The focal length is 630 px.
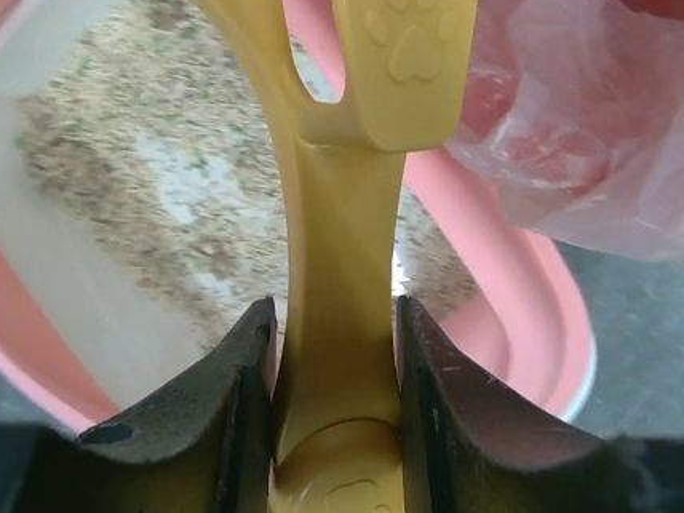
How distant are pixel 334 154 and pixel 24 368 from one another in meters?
0.286

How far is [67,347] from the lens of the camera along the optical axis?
1.258ft

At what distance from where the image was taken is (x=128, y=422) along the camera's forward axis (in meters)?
0.081

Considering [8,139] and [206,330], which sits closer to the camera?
[8,139]

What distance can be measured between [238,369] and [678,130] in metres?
0.124

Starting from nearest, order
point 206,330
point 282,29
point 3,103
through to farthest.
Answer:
point 282,29
point 3,103
point 206,330

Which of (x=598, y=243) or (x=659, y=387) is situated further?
(x=659, y=387)

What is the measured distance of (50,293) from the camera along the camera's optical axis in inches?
15.59

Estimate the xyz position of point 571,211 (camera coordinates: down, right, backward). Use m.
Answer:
(-0.011, 0.058, -0.157)

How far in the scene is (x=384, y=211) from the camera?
112mm

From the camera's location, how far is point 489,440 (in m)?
0.074

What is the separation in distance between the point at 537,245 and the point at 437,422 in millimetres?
220

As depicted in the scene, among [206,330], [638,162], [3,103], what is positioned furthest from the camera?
[206,330]

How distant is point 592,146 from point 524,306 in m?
0.144

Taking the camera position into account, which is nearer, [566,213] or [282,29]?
[282,29]

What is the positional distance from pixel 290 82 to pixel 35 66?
1.126ft

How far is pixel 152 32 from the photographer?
14.99 inches

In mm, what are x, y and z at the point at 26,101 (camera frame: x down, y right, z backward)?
(-99, -201, -395)

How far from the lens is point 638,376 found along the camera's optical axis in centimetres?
39.5

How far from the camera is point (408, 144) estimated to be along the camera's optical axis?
96 millimetres

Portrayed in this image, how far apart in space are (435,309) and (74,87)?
0.272m

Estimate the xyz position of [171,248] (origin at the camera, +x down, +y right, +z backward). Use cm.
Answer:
(-0.6, -11.8, -43.8)

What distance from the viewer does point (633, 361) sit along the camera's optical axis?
39.3 centimetres
